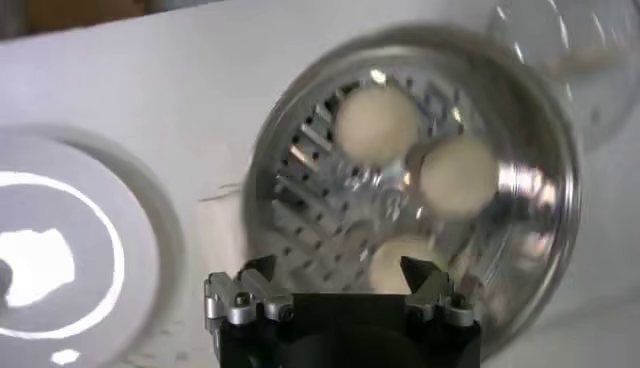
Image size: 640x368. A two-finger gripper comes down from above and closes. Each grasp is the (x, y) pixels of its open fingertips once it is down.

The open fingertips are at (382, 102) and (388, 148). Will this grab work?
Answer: No

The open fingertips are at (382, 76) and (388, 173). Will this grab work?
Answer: Yes

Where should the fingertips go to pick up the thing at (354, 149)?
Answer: [[330, 125], [421, 124]]

